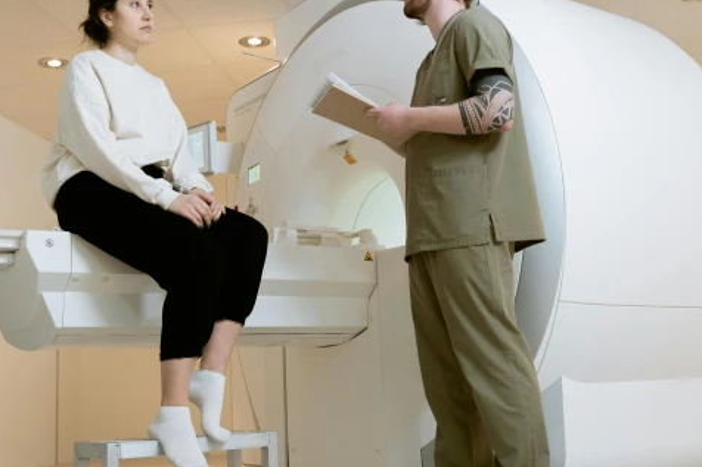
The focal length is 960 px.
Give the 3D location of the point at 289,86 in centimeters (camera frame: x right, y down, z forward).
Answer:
(-21, -50, 324)

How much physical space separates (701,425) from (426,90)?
55.2 inches

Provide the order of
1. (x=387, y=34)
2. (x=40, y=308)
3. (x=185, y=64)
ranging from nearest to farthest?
(x=40, y=308) < (x=387, y=34) < (x=185, y=64)

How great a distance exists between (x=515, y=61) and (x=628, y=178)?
45cm

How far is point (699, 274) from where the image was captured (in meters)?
2.85

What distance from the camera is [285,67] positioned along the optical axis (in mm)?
3339

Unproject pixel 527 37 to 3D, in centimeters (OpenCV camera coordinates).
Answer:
(47, -53, 259)

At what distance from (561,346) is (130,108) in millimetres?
1200

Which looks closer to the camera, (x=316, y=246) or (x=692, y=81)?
(x=316, y=246)

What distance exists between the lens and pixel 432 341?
7.46 ft

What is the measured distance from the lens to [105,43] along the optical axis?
231 centimetres

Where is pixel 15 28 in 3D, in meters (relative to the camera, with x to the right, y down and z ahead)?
(-1.55, -0.95, 4.43)

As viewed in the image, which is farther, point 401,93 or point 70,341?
point 401,93

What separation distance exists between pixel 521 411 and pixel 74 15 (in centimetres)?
308

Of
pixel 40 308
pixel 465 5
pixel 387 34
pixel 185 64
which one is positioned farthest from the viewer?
pixel 185 64

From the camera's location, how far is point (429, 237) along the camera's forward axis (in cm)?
218

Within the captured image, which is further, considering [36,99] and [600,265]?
[36,99]

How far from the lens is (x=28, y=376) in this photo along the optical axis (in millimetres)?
5559

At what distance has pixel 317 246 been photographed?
8.46 feet

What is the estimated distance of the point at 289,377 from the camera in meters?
2.97

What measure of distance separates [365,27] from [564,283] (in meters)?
1.04

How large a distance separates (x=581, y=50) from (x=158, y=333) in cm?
143

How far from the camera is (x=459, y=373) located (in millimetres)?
2270
